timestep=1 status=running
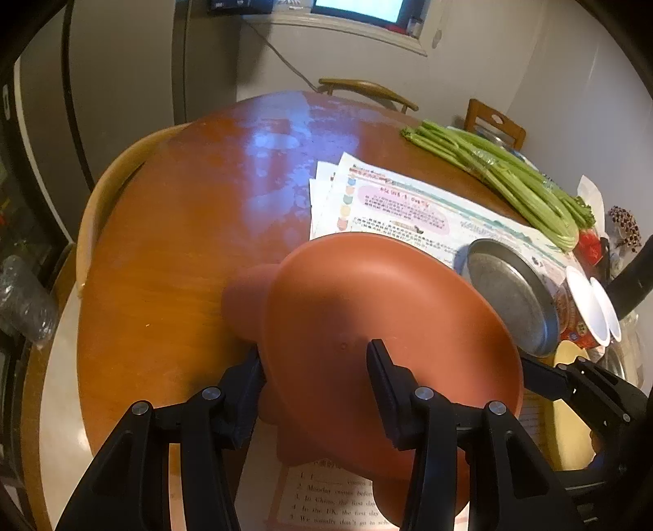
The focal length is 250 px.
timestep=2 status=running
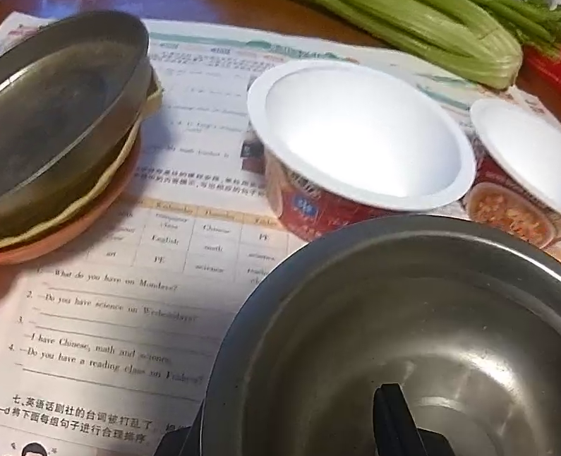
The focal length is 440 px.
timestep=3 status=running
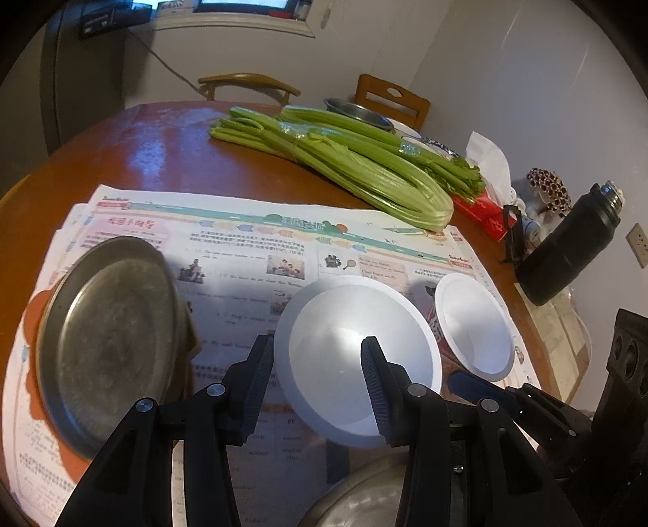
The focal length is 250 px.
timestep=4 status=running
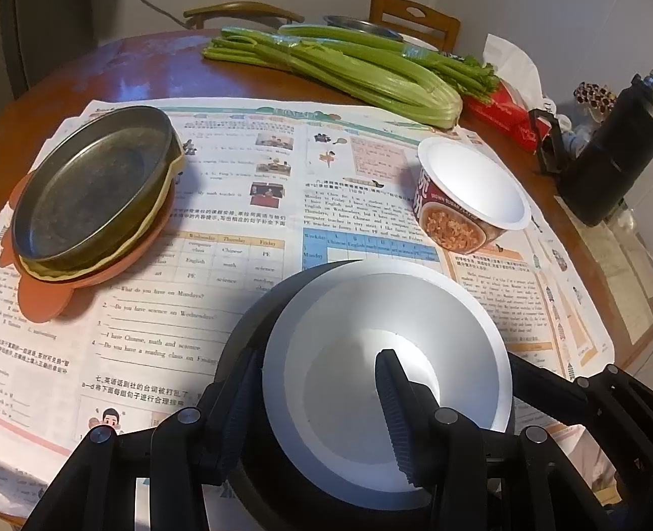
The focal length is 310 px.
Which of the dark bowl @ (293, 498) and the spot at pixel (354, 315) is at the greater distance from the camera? the spot at pixel (354, 315)
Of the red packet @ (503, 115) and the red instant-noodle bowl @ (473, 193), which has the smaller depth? the red instant-noodle bowl
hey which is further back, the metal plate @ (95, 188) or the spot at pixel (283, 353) the metal plate @ (95, 188)
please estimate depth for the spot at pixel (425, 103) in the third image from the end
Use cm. ~21.7 centimeters
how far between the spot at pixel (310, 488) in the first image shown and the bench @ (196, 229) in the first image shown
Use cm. ~19.7 centimeters
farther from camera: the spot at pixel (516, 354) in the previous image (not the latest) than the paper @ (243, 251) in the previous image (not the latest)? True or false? true
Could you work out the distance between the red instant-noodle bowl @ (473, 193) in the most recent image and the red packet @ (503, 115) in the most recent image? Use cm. ~29.9 centimeters
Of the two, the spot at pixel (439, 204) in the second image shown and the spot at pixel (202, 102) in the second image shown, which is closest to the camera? the spot at pixel (439, 204) in the second image shown
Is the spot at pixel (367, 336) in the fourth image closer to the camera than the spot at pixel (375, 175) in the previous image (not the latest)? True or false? true
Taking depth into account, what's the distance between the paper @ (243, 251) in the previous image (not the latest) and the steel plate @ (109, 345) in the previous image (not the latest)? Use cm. ~14.1 centimeters
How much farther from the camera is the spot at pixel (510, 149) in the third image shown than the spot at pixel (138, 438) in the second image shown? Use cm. 52.1 centimeters
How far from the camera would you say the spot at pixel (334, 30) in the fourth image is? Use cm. ~42.7 centimeters
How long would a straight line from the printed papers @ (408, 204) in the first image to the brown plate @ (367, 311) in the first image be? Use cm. ~16.2 centimeters
